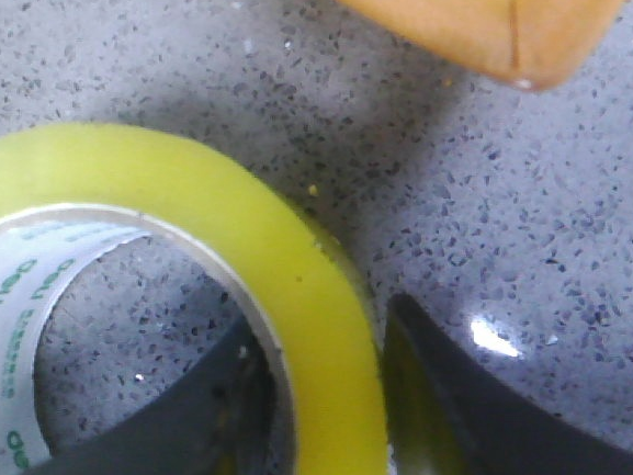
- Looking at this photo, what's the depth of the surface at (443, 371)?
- Roughly 84 mm.
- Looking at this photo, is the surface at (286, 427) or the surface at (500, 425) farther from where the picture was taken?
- The surface at (286, 427).
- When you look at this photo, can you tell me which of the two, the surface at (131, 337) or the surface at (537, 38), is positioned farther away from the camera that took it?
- The surface at (131, 337).
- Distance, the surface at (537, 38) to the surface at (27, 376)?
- Roughly 142 mm.
